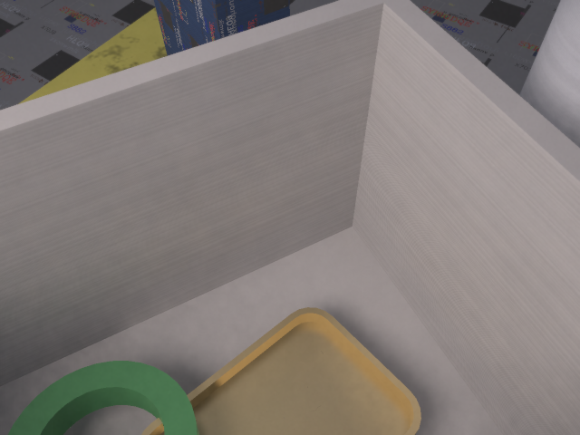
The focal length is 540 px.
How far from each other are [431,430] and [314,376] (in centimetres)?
8.9

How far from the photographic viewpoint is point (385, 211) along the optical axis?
39.8 centimetres

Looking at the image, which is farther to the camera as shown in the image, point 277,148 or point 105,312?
point 105,312

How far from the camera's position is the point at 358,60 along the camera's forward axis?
319mm

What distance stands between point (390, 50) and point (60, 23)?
1.79m

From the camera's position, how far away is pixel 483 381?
1.194 ft

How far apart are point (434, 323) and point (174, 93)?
25.1 cm

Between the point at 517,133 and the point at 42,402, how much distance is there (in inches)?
12.43

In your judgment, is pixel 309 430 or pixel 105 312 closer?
pixel 309 430

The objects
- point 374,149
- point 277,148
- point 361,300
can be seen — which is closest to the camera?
point 277,148

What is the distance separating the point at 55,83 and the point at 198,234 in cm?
33.5

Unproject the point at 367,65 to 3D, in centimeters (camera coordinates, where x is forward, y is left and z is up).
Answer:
(32.7, -4.7, 9.3)

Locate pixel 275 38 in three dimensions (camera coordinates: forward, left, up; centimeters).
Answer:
(27.8, 0.7, 9.3)

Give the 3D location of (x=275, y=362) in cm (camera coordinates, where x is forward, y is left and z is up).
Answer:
(38.6, 1.0, -10.4)

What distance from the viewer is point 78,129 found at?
0.26 meters

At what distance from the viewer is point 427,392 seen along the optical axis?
1.266 feet

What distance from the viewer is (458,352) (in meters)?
0.38

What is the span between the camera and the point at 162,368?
39.9 centimetres

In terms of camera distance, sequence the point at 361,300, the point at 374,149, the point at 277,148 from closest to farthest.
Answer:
the point at 277,148 < the point at 374,149 < the point at 361,300

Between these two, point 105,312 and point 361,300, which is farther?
point 361,300

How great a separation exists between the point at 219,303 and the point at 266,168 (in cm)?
13.3

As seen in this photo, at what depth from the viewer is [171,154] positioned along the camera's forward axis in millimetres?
303

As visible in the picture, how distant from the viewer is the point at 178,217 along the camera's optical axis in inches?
13.67
